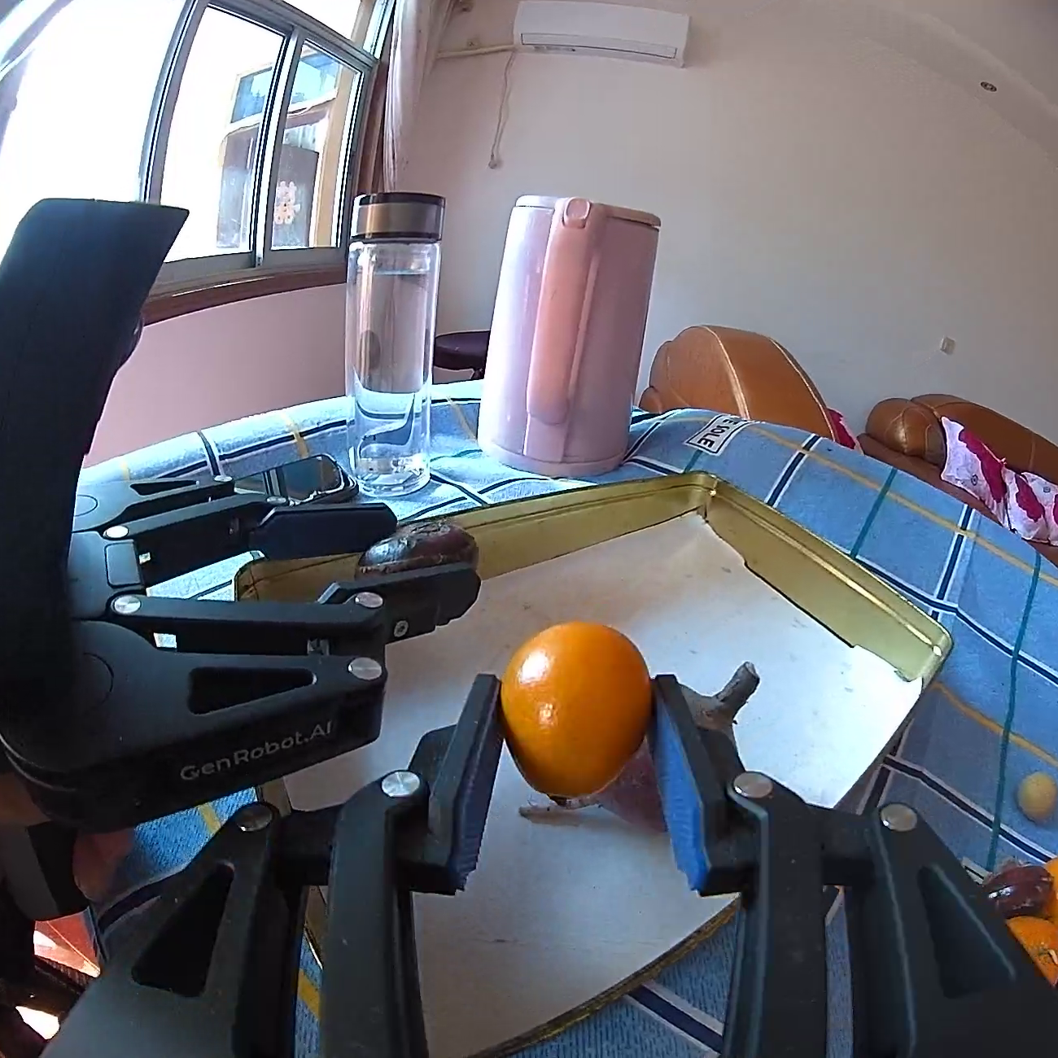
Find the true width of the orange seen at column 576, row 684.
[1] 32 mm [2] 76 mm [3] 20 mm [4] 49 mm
1
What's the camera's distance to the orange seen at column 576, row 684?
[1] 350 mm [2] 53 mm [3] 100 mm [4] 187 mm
3
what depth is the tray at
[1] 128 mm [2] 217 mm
1
